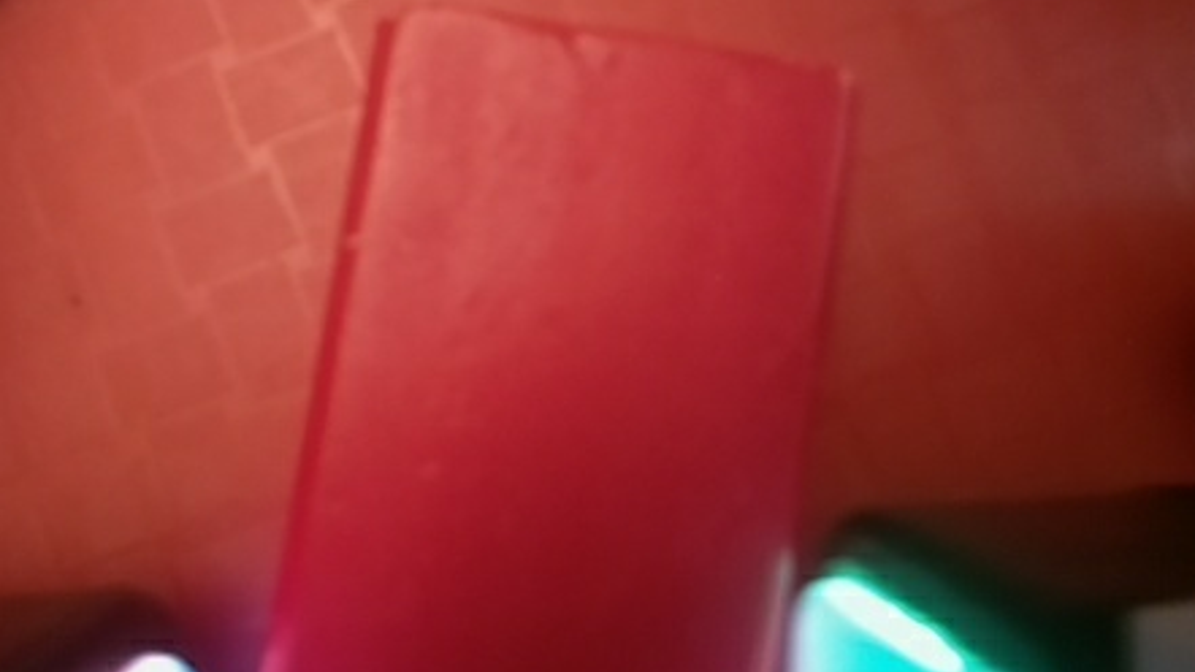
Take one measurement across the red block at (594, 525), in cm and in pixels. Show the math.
Physical span ≈ 2.8 cm
Edges: (300, 476), (789, 558)
Apparent span = √((789 - 300)² + (558 - 476)²) = 496 px
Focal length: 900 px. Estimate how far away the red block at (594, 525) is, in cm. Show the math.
Depth = focal length · physical span / apparent span = 900 · 2.8 / 496 = 5.1 cm
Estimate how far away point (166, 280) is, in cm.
6.8
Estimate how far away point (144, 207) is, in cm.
6.8
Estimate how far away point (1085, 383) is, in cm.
6.4
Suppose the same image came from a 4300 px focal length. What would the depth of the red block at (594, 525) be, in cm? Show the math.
Depth = focal length · physical span / apparent span = 4300 · 2.8 / 496 = 24.3 cm
